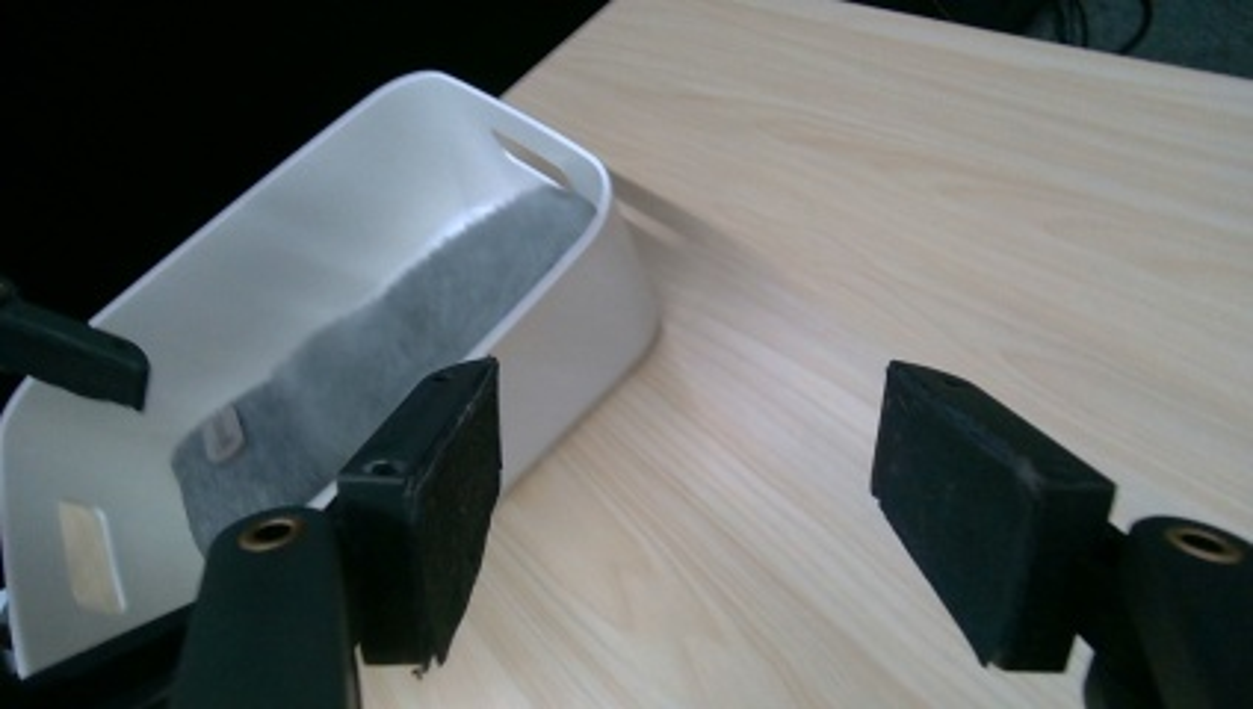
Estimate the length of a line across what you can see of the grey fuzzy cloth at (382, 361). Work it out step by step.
Real size ≈ 21.7 cm
Edge pixels: (186, 516), (585, 201)
Size in pixels = √((585 - 186)² + (516 - 201)²) = 508 px
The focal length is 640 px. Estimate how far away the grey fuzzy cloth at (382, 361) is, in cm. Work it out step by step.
Depth = focal length × real size / size in pixels = 640 × 21.7 / 508 = 27.3 cm
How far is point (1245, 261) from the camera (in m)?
0.252
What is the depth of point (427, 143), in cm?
37.7
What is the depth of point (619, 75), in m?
0.457
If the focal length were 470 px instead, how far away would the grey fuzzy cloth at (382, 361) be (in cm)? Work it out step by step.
Depth = focal length × real size / size in pixels = 470 × 21.7 / 508 = 20.1 cm
